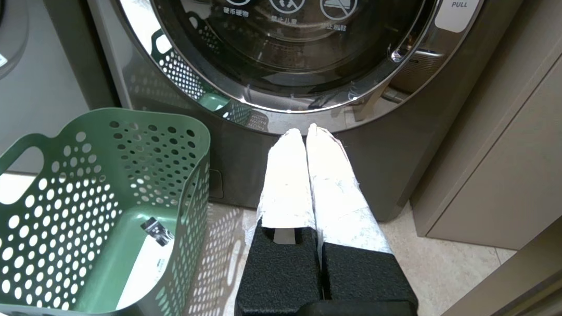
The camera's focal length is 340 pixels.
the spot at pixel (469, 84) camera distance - 57.8 centimeters
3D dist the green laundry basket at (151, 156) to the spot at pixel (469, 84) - 64.3 centimeters
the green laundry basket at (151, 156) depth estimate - 74.2 centimeters
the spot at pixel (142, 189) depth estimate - 81.4 centimeters
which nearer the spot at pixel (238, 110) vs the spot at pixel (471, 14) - The spot at pixel (471, 14)
